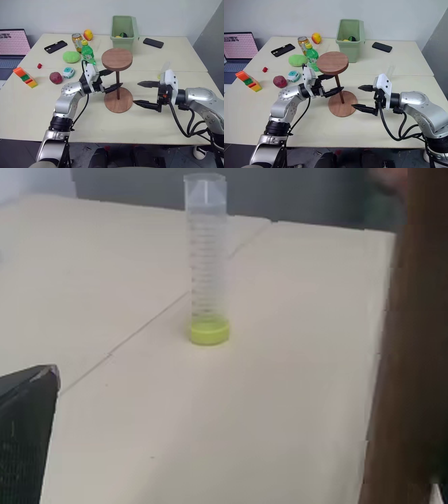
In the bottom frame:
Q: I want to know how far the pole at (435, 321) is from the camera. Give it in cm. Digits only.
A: 7.1
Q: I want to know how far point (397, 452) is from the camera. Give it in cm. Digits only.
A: 8.2
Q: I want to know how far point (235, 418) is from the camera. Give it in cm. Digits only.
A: 30.2
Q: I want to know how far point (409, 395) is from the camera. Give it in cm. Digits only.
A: 7.6
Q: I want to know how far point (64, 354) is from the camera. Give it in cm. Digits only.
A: 36.8
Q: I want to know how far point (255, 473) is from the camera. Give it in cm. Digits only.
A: 26.3
